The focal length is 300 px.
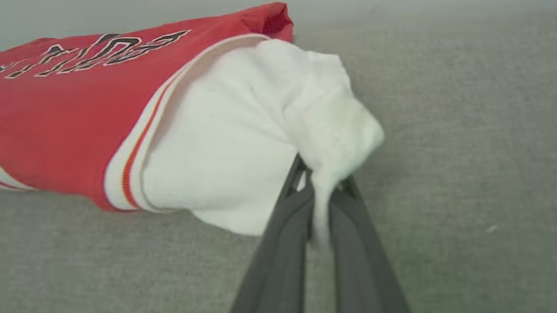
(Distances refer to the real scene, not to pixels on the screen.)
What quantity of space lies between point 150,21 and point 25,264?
31.9 centimetres

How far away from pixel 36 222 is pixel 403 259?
0.186 meters

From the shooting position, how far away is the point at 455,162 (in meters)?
0.127

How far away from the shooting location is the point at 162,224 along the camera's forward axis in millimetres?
150

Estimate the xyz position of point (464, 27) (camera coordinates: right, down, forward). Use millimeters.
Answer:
(127, -88, 182)

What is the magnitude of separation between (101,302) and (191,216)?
50 millimetres

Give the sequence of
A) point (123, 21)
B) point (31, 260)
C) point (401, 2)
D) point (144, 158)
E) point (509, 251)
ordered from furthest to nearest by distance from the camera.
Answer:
1. point (123, 21)
2. point (401, 2)
3. point (31, 260)
4. point (144, 158)
5. point (509, 251)

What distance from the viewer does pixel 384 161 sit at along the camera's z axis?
0.450 feet

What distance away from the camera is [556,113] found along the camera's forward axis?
0.128 meters

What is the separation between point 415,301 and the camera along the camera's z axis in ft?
0.345

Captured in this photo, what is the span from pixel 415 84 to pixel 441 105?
0.021 m

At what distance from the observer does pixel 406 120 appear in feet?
0.482

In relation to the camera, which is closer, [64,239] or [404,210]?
[404,210]

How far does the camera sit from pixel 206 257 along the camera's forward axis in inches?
5.32

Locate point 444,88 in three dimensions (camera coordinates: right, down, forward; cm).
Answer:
(9.2, -3.8, 15.3)

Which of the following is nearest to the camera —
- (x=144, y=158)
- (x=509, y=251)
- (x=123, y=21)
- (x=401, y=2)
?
(x=509, y=251)

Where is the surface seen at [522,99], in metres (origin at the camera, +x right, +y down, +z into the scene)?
(0.127, -0.029, 0.137)

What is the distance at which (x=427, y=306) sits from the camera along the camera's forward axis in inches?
4.07

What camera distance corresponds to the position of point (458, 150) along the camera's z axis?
13.1cm

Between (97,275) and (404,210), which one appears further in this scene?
(97,275)

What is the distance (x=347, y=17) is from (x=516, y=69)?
22.9 cm

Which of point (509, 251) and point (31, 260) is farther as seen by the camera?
point (31, 260)

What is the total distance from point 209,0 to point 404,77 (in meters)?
0.275
